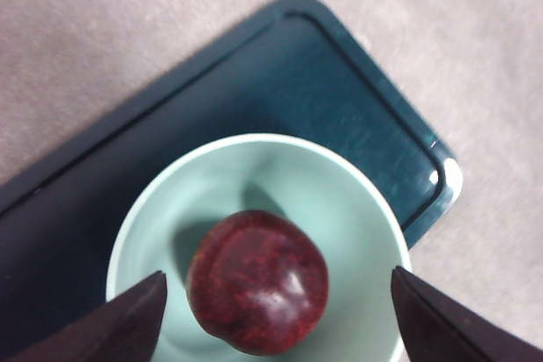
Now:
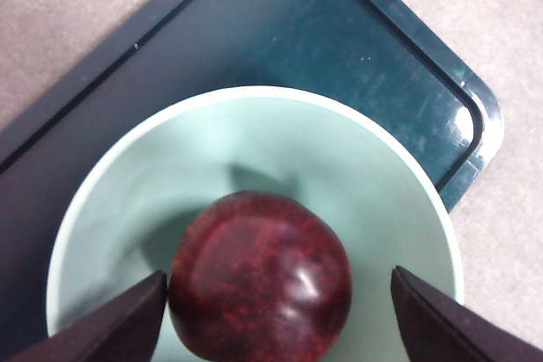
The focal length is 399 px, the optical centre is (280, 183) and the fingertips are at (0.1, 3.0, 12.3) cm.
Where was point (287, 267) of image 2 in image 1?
[284, 266]
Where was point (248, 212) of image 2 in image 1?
[258, 225]
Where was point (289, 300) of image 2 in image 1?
[283, 291]
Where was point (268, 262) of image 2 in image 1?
[270, 261]
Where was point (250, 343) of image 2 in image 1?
[250, 320]
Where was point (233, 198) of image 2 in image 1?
[246, 214]
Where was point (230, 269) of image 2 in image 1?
[242, 263]
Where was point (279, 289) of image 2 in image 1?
[277, 282]
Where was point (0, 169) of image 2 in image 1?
[61, 172]
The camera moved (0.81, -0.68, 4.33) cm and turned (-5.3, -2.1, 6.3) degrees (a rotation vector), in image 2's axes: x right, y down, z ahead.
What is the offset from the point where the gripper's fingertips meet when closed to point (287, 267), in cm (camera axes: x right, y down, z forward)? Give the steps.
Match in image 1: (284, 266)
Lens distortion: small
With the camera's turn undone = (284, 266) rotated by (5.3, 2.1, -6.3) degrees = (305, 227)
Disparity in y = 227 - 267 = -40 px
Pixels from centre = 227 - 183 = 44 px
Depth = (focal length * move down - pixels from centre * move ahead) / disparity = (399 * (-0.68) - 44 * 4.33) / (-40) = (-271.32 - 190.52) / (-40) = -461.84 / (-40) = 11.5 cm
Right of the camera = (x - centre x) * depth / focal length = (287 - 280) * 11.5 / 399 = 0.2 cm
Down from the camera = (y - centre y) * depth / focal length = (267 - 183) * 11.5 / 399 = 2.4 cm
Offset = (right, down, depth) - fingertips = (0.2, 2.4, 11.5) - (0.1, 3.0, 12.3) = (0.1, -0.6, -0.8) cm
Between the fingers? yes
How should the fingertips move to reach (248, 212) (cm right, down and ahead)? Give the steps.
Match in image 1: (258, 225)
Lens distortion: small
With the camera's turn undone = (258, 225) rotated by (5.3, 2.1, -6.3) degrees = (275, 189)
Disparity in x = 275 - 248 = 27 px
Pixels from centre = 275 - 280 = -5 px
Depth = (focal length * move right - pixels from centre * move ahead) / disparity = (399 * 0.81 - (-5) * 4.33) / 27 = (323.19 - (-21.65)) / 27 = 344.84 / 27 = 12.8 cm
Right of the camera = (x - centre x) * depth / focal length = (248 - 280) * 12.8 / 399 = -1.0 cm
Down from the camera = (y - centre y) * depth / focal length = (212 - 183) * 12.8 / 399 = 0.9 cm
Offset = (right, down, depth) - fingertips = (-1.0, 0.9, 12.8) - (0.1, 3.0, 12.3) = (-1.1, -2.1, 0.5) cm
Between the fingers? maybe
